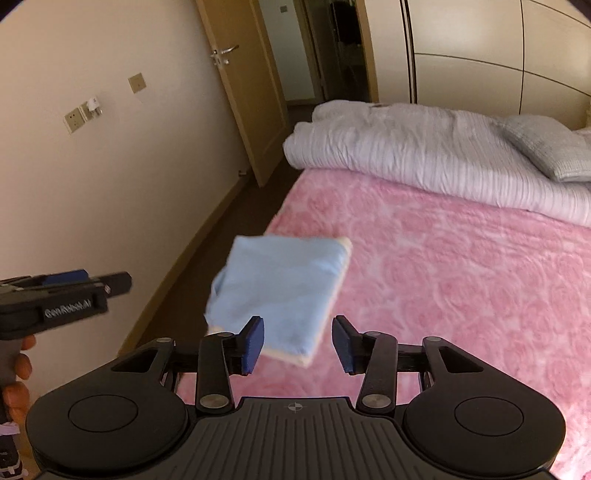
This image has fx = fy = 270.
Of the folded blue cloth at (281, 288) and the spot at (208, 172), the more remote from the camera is the spot at (208, 172).
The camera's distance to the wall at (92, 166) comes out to 0.912 m.
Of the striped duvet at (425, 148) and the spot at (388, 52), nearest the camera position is the striped duvet at (425, 148).
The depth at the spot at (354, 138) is 0.775 m.
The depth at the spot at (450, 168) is 0.651 m.
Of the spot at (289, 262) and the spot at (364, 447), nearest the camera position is the spot at (364, 447).
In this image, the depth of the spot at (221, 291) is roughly 0.524 m.
